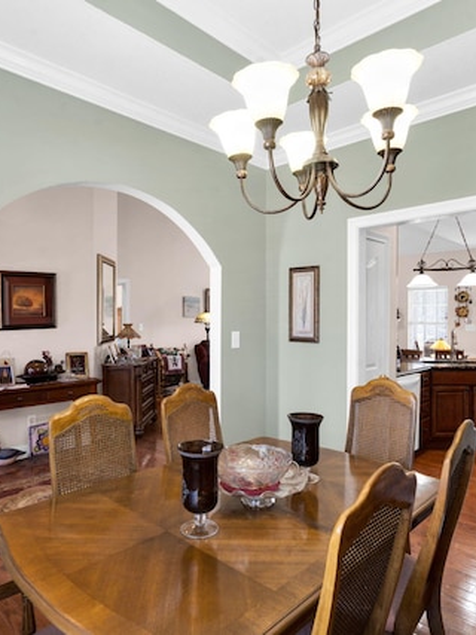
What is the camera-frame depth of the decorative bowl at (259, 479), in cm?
154.7
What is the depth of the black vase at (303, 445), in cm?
179.1
